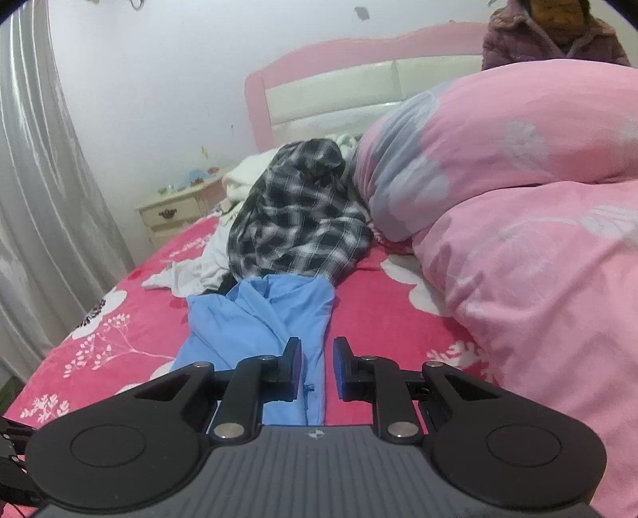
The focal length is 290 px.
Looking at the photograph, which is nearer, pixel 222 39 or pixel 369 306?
pixel 369 306

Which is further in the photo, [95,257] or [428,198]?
[95,257]

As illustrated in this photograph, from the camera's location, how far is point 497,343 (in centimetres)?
15.3

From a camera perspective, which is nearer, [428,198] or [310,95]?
[428,198]

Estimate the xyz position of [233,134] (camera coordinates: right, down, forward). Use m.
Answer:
(-0.460, -0.759, 1.466)

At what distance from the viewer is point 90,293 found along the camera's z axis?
1226 mm

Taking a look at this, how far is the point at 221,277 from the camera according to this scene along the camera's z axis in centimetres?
55.9

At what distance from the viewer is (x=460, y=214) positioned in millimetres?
237

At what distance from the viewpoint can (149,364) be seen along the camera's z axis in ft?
1.35

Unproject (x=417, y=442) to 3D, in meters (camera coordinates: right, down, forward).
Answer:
(0.021, 0.035, 0.052)

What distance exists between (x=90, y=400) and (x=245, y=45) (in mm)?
1555

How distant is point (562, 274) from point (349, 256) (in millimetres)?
384

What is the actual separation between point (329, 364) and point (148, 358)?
310mm

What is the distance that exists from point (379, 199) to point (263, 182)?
28.6 centimetres

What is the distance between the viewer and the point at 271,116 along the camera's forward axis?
4.256 ft

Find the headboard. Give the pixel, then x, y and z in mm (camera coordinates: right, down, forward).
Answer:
(359, 80), at (180, -827, 1082)

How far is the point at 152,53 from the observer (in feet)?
3.74

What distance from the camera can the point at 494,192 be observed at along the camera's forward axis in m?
0.21
